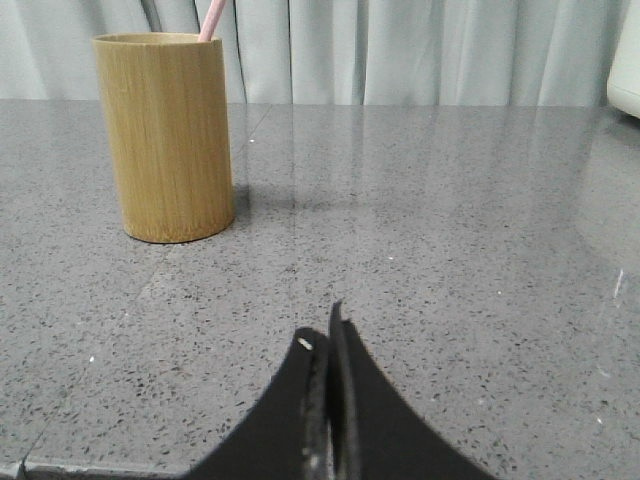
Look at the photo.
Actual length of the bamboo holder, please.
15.0 cm
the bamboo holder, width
7.5 cm
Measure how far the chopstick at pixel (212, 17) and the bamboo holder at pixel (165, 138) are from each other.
8.0 cm
